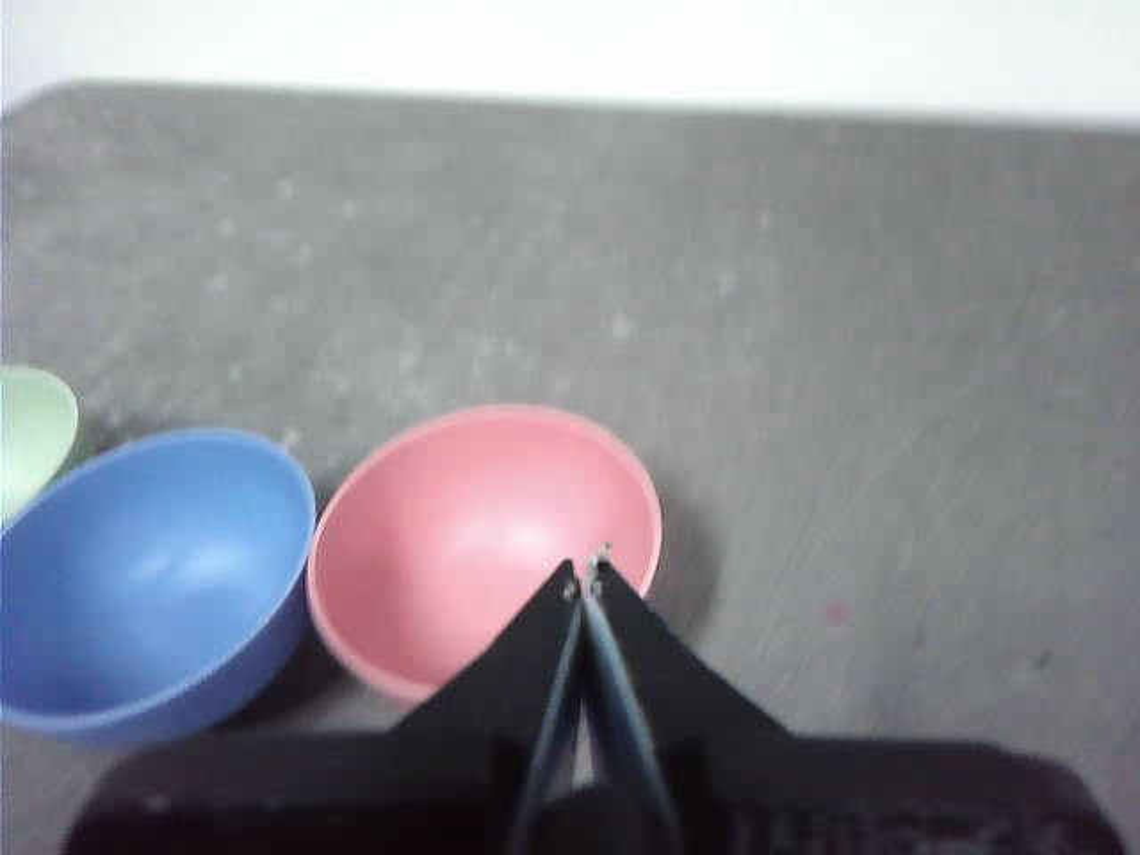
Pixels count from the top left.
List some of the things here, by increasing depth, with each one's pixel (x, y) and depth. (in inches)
blue bowl: [148, 594], 15.6 in
pink bowl: [435, 542], 15.8 in
green bowl: [40, 433], 17.8 in

